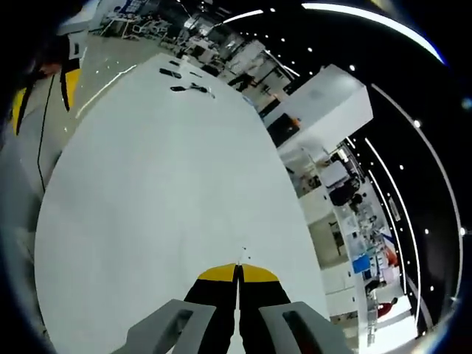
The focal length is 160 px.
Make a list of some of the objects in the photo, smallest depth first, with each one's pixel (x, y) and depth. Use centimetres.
1. white cabinet: [335, 279], 162.4 cm
2. white cabinet: [332, 105], 213.7 cm
3. white cabinet: [316, 205], 231.8 cm

